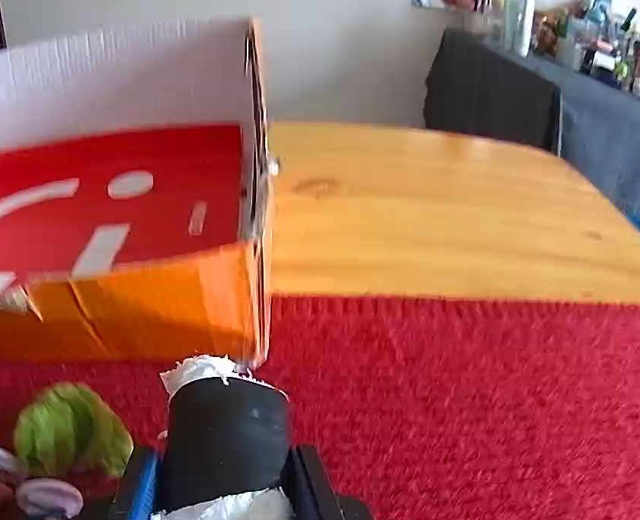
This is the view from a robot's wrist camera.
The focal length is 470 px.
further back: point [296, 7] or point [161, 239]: point [296, 7]
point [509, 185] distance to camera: 15 in
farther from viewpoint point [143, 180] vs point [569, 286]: point [143, 180]
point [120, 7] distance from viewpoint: 45 in
